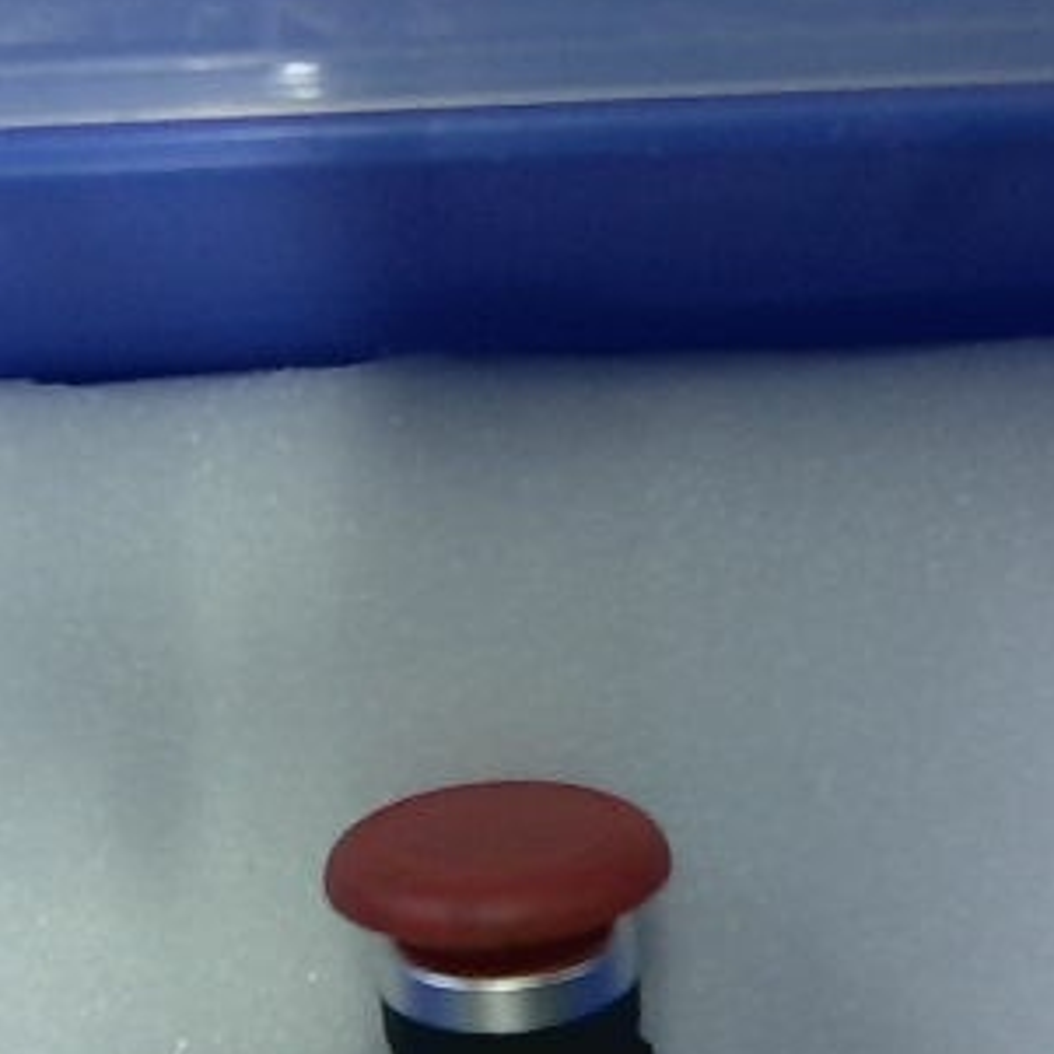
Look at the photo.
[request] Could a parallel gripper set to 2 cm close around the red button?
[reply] No.
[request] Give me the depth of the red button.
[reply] The z-distance from the camera to the red button is 16.9 cm.
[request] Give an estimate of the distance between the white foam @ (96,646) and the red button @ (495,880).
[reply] The white foam @ (96,646) and the red button @ (495,880) are 6.1 cm apart.
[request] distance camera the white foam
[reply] The white foam sits 20.0 cm from the camera.
